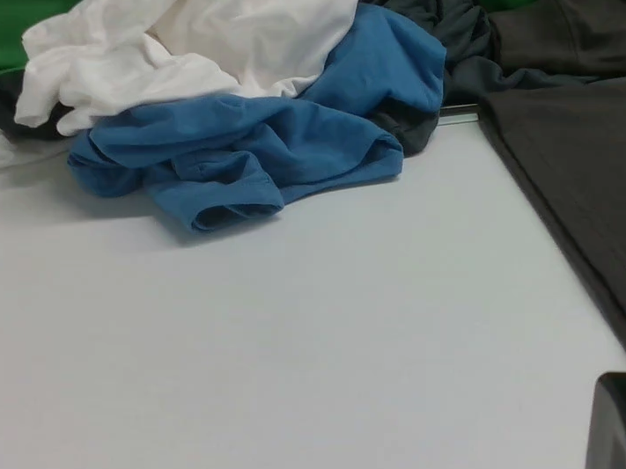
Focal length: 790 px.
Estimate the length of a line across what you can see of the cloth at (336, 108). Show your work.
Physical size ≈ 21.1 cm
Opposite edges: (148, 192), (443, 61)
Size in pixels = sqrt((443 - 148)^2 + (192 - 61)^2) = 323 px
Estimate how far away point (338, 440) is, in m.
0.313
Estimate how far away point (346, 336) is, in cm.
36.4
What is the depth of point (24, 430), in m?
0.330
